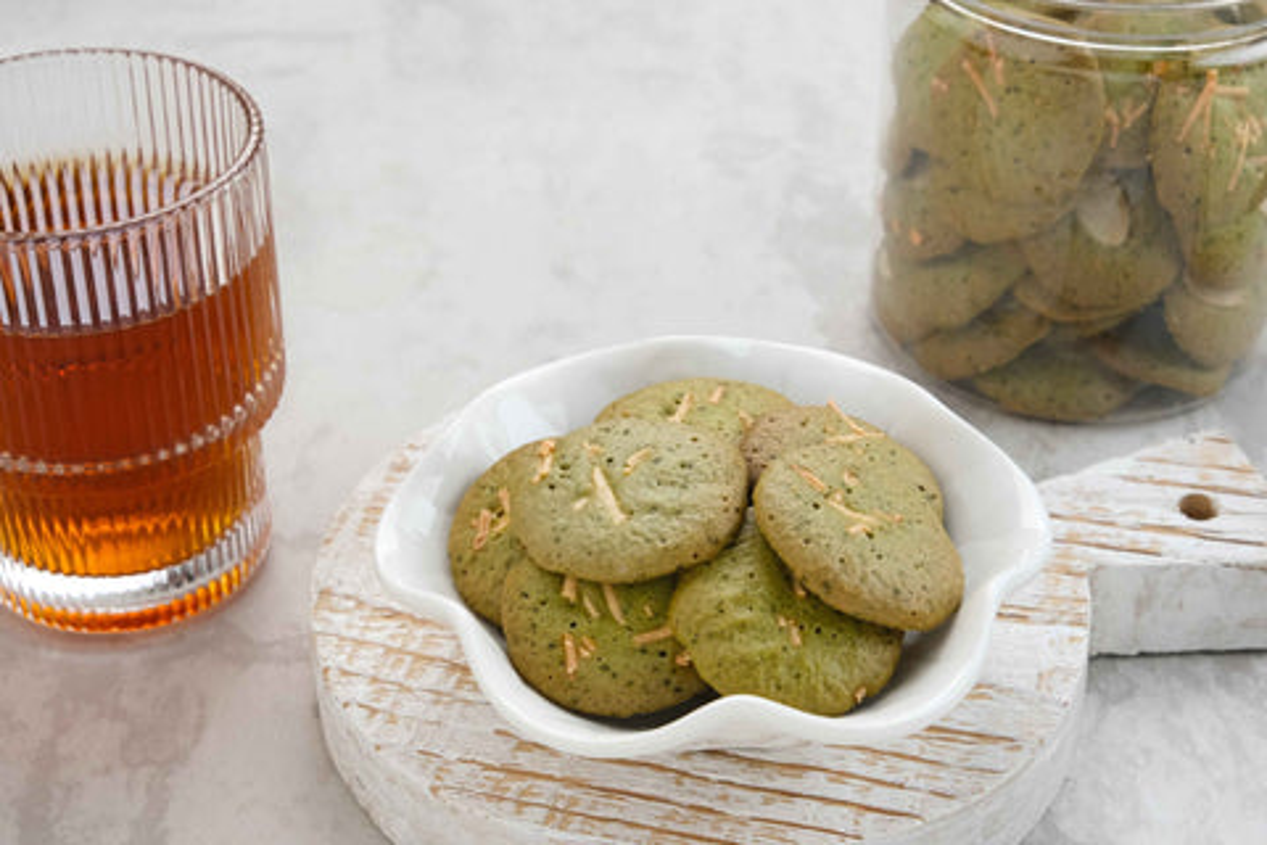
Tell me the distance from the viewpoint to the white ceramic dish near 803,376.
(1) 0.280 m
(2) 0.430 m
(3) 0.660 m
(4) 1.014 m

3

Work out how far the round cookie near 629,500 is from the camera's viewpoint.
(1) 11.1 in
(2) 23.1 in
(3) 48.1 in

2

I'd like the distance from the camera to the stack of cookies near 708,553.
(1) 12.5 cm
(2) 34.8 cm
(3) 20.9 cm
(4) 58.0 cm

4

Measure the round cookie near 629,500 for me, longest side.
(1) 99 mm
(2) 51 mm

2

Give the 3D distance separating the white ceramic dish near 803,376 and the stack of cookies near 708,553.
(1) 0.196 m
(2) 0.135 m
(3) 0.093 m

3

